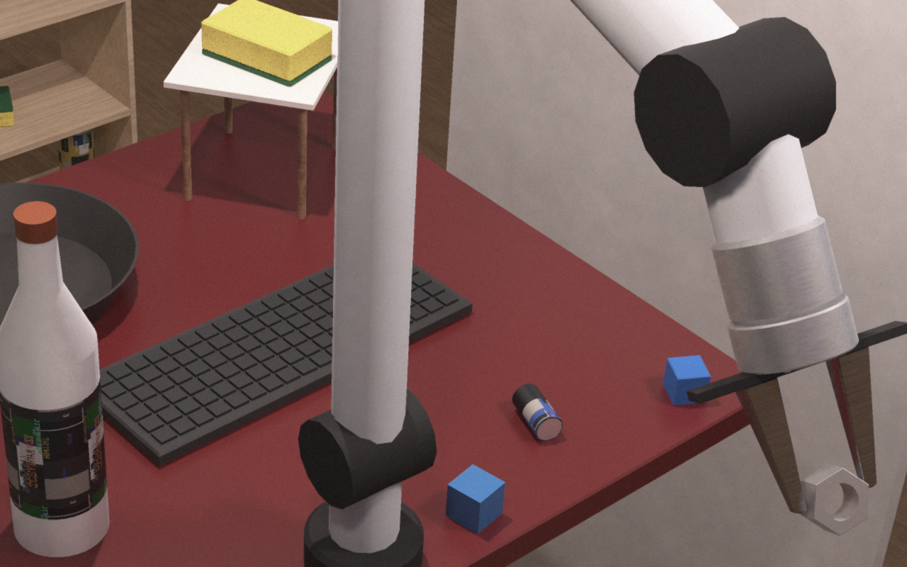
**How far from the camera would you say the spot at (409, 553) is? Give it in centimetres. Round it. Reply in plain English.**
146 cm or so.

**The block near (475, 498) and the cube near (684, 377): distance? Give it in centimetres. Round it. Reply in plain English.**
I get 26 cm.

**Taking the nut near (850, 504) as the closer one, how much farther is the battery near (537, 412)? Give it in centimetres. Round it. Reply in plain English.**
About 61 cm further away.

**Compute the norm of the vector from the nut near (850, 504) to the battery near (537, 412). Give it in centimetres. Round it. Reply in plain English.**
Best guess: 62 cm.

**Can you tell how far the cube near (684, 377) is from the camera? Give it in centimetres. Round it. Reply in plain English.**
It's about 167 cm away.

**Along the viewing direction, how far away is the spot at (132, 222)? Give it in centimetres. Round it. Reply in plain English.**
It's roughly 188 cm from the lens.

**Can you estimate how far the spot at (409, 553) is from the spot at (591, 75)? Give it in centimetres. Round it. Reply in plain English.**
Somewhere around 81 cm.

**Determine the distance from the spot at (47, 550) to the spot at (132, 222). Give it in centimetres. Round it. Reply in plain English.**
The distance is about 48 cm.

